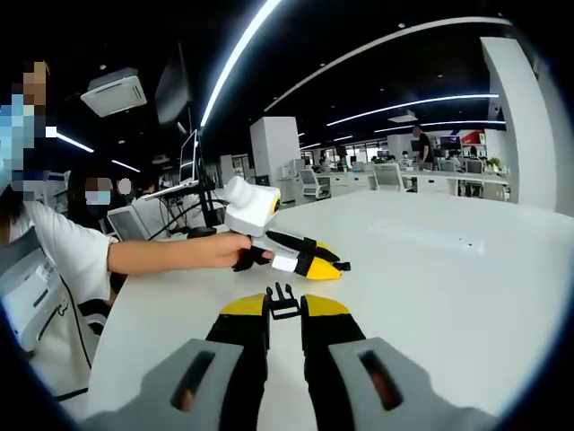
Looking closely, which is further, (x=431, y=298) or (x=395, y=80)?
(x=395, y=80)

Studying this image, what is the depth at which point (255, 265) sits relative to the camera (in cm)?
34.6

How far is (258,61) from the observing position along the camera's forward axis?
2.41 meters

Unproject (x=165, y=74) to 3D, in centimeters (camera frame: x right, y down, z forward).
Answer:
(-66.7, -77.5, 66.2)

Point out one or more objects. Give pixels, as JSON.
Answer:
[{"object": "buckle", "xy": [282, 301]}]

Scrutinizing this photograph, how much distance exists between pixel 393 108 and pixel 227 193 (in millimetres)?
5752

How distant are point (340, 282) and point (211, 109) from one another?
4535mm

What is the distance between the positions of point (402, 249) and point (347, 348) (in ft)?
1.02

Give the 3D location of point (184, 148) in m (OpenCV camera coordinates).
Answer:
(-0.588, -0.386, 0.931)

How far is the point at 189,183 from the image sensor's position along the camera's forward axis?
2.523 feet

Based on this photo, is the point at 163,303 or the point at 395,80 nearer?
the point at 163,303

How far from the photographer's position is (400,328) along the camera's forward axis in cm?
14.2

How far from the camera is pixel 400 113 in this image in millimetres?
4322

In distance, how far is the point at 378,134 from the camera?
4.89 metres

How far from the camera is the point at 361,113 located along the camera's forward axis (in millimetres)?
4581

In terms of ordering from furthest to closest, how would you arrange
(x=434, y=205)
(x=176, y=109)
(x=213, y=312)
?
(x=176, y=109)
(x=434, y=205)
(x=213, y=312)

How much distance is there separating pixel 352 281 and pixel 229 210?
205 millimetres

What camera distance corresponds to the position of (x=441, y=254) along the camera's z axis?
0.25 meters
